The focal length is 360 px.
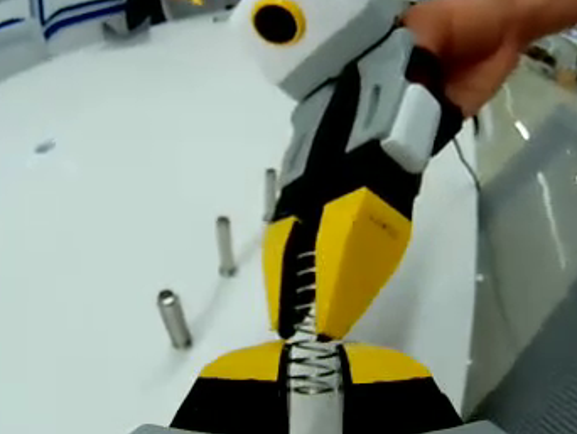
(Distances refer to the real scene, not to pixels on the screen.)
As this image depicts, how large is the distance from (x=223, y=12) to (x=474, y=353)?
5.695ft

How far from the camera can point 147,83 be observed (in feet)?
2.202

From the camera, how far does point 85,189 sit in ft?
1.258

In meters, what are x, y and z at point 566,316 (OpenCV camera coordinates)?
(0.222, 0.089, 0.219)

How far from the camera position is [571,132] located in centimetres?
28.8

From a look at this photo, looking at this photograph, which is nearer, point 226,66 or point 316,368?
point 316,368

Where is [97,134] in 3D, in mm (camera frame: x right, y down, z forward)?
(-302, -121, 493)

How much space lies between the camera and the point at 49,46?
5.676 ft

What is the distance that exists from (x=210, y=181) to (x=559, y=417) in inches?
16.05

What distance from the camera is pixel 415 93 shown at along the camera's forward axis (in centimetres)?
12.5

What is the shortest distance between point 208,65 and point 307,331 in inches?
31.33

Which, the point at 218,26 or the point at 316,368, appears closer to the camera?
the point at 316,368

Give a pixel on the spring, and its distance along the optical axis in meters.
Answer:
(307, 328), 0.120 meters

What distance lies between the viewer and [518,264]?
0.312 m

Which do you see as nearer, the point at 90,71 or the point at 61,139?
the point at 61,139

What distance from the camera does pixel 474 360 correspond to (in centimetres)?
26.2

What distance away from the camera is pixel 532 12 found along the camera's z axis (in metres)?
0.162

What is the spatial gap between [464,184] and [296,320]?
1.262 feet
